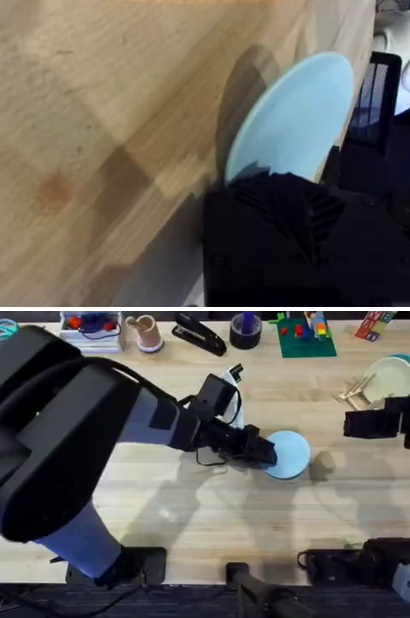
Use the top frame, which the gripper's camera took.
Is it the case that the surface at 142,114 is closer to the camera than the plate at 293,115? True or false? True
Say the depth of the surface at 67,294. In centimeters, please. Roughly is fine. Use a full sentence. From where the picture was taken, the surface at 67,294 is about 10 centimeters away.
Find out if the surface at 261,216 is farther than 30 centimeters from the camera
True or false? False
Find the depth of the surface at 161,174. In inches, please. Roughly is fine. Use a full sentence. Seen from the camera, the surface at 161,174 lies at a depth of 5 inches.
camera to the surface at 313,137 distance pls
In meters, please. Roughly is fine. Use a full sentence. The range from the camera to the surface at 313,137 is 0.21 meters.
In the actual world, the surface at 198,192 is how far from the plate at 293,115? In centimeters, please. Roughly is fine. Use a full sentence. Going straight from the surface at 198,192 to the plate at 293,115 covers 7 centimeters.
